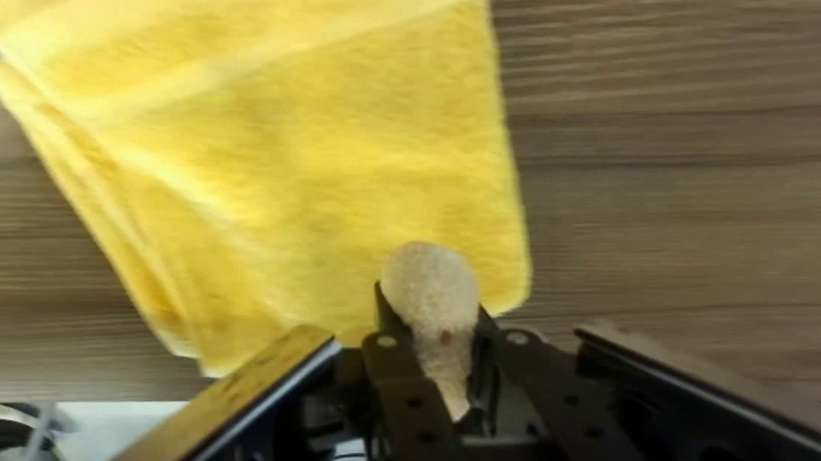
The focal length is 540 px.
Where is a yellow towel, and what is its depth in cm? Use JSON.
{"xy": [320, 157], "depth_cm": 21.4}
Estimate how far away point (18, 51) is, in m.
0.196
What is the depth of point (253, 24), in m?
0.189
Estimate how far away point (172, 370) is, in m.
0.304
